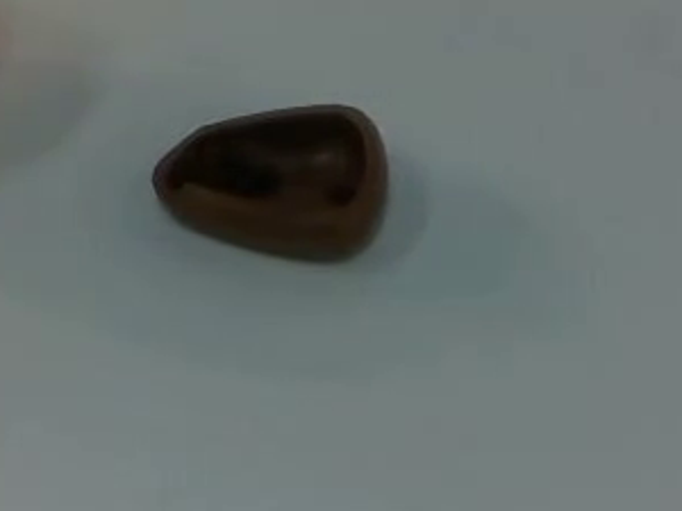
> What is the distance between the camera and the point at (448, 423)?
The depth of the point at (448, 423) is 487 mm.
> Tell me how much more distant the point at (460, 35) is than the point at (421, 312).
The point at (460, 35) sits deeper in the scene than the point at (421, 312), by 127 mm.
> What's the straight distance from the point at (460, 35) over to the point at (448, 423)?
The real-world distance between the point at (460, 35) and the point at (448, 423) is approximately 232 mm.
